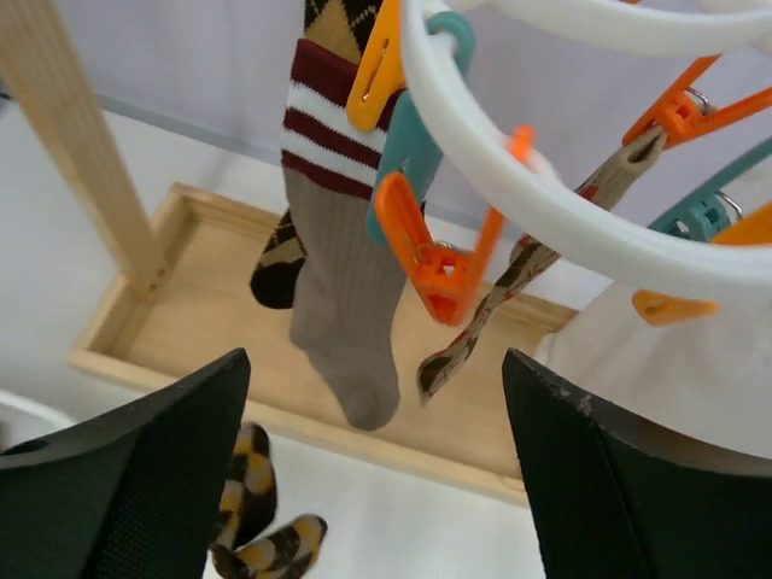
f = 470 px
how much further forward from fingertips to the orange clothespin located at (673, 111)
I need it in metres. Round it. Still 0.09 m.
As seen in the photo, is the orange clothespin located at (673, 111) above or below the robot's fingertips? In the photo, the orange clothespin located at (673, 111) is above the robot's fingertips.
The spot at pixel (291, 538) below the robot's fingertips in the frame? Yes.
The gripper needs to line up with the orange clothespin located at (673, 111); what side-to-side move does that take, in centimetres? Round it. 12 cm to the right or so.
